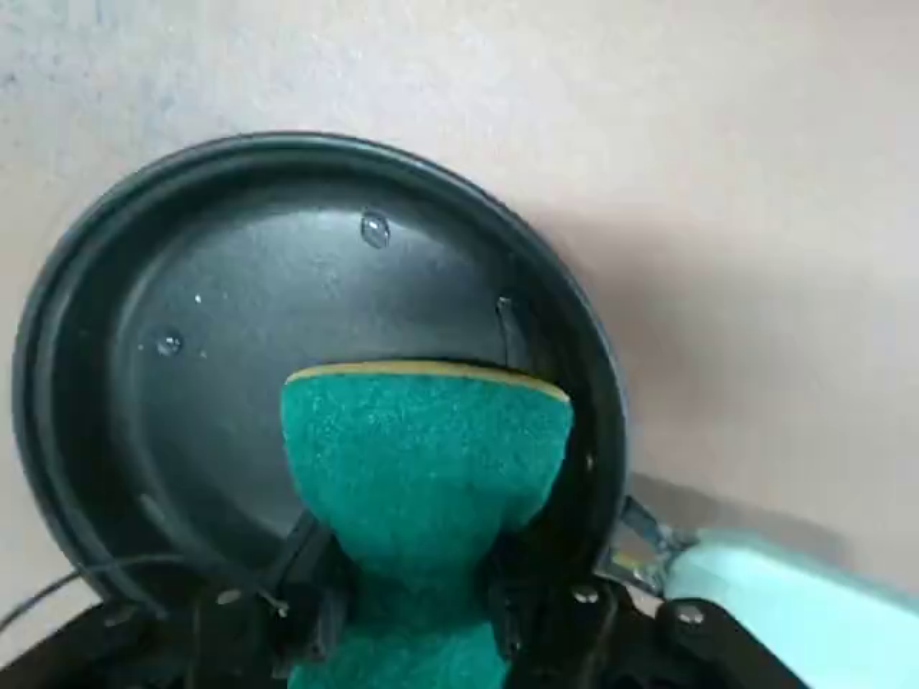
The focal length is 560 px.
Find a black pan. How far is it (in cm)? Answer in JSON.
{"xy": [253, 259], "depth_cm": 15.8}
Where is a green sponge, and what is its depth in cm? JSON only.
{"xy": [420, 458], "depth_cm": 12.1}
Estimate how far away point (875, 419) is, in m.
0.157
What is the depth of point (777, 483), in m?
0.165
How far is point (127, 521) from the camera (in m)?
0.171
